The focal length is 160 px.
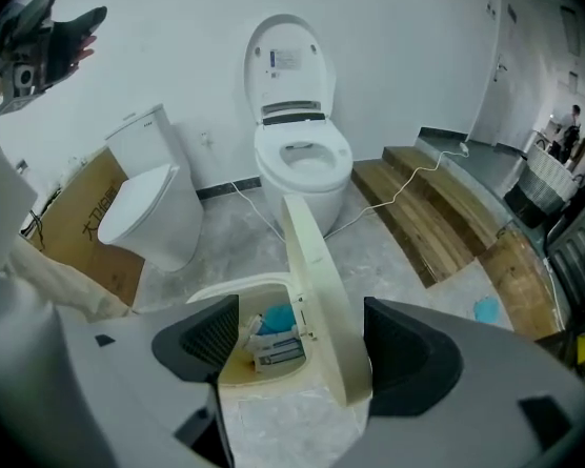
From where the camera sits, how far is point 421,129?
3.015ft

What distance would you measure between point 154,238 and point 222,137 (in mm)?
658

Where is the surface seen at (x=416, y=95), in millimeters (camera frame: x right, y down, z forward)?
(880, -973, 700)

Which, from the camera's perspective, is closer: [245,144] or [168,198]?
[168,198]

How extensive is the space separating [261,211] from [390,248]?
2.549 ft

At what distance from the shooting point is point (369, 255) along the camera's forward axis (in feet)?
2.45

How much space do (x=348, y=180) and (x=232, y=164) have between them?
0.79 m

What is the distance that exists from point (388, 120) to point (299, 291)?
1.27 metres

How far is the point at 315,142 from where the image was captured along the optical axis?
641mm

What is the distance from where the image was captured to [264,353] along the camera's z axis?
44.2cm

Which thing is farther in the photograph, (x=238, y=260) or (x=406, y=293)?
(x=238, y=260)

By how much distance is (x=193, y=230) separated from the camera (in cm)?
81.6

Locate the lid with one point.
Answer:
(321, 299)

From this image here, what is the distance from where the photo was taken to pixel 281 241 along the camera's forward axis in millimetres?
840

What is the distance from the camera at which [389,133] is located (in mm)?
941

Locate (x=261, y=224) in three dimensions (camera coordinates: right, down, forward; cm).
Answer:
(-18.2, -5.4, 91.8)

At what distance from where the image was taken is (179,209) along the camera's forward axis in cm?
68.5

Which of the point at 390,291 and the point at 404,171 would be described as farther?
the point at 404,171
